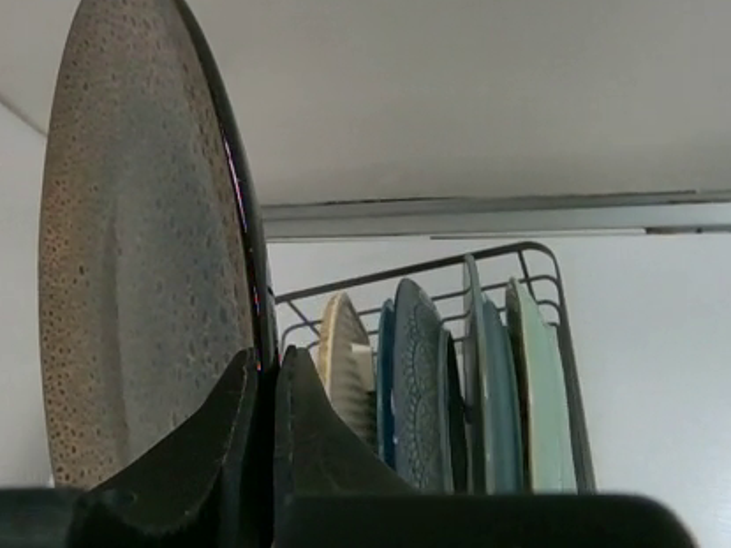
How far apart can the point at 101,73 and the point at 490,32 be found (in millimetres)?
357

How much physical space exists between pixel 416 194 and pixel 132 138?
52.8 cm

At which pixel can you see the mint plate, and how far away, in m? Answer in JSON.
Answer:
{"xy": [541, 377], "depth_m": 0.366}

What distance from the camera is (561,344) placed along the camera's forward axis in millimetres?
571

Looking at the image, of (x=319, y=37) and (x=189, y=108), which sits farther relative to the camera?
(x=319, y=37)

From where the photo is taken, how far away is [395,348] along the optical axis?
15.09 inches

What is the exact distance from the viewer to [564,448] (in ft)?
1.224

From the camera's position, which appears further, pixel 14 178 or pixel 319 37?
pixel 14 178

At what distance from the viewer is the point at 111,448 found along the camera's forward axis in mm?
241

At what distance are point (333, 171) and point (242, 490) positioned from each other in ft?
2.137

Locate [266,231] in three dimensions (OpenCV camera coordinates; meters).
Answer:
(-0.113, -0.048, 0.787)

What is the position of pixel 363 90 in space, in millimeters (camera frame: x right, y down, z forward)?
(-2, -156, 596)

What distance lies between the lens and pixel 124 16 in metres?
0.197

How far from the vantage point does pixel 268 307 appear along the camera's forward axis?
13.6 centimetres

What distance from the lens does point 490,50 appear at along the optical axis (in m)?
0.527

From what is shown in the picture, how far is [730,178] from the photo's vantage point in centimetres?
59.1

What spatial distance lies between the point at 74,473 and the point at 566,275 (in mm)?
448

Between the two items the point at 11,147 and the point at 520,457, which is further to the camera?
the point at 11,147
